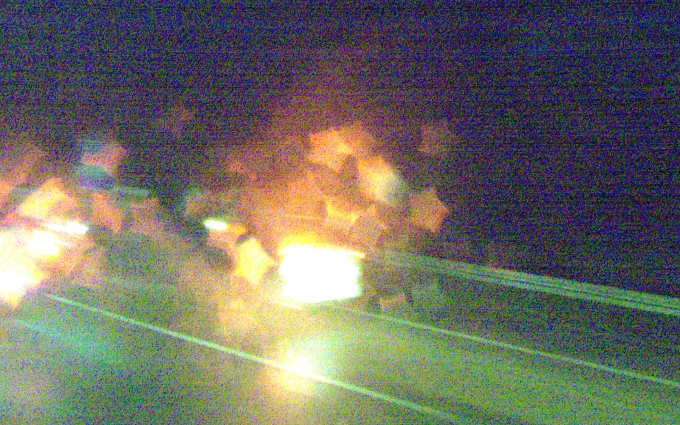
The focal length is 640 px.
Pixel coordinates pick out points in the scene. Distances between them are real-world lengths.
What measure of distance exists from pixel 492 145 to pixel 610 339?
1188 centimetres

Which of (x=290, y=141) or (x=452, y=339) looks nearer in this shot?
(x=452, y=339)

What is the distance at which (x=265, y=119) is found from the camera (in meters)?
32.9

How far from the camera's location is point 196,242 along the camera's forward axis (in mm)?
8472

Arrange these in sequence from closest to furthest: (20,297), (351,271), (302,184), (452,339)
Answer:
1. (20,297)
2. (351,271)
3. (452,339)
4. (302,184)

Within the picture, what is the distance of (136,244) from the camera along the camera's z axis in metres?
9.05

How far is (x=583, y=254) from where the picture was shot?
1708 cm

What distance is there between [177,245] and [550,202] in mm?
14880

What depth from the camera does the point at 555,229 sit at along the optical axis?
2054cm

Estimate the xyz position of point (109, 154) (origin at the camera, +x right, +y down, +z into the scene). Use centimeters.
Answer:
(-744, -181, 2047)

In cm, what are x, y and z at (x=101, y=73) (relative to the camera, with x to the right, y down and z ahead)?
(-747, -420, 1983)

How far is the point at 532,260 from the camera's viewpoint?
17518mm

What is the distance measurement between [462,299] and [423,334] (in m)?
5.21

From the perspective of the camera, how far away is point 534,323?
12250mm

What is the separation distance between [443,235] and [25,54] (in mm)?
26873

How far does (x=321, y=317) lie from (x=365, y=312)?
0.53m

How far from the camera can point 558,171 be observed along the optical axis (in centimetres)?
2042

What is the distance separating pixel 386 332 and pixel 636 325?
733 cm

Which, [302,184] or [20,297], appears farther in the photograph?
[302,184]

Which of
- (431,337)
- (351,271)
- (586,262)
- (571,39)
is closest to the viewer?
(571,39)

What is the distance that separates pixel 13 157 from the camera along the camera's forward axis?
32.6 meters

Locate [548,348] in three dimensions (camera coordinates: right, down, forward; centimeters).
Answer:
(280, 176, 868)

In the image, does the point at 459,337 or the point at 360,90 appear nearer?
the point at 459,337
